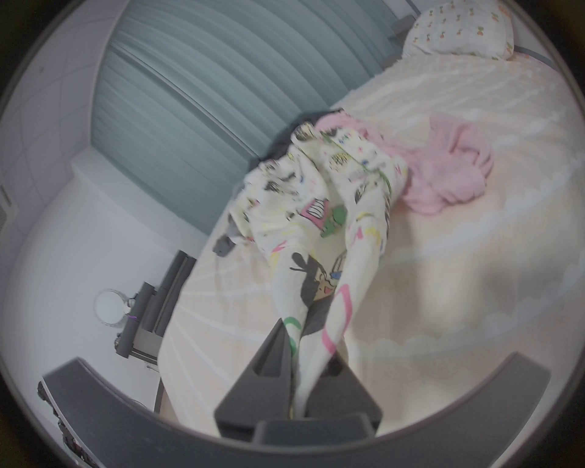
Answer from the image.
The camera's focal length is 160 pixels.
What depth does the camera see the point at (425, 228) at?
about 11.5 cm
I'm trying to tell which is farther from the camera, the point at (187, 326) or the point at (395, 304).
the point at (187, 326)
What's farther from the viewpoint: the point at (227, 250) or the point at (413, 320)?
the point at (227, 250)
What distance separates the point at (333, 118) from the camera?
about 32.1 cm
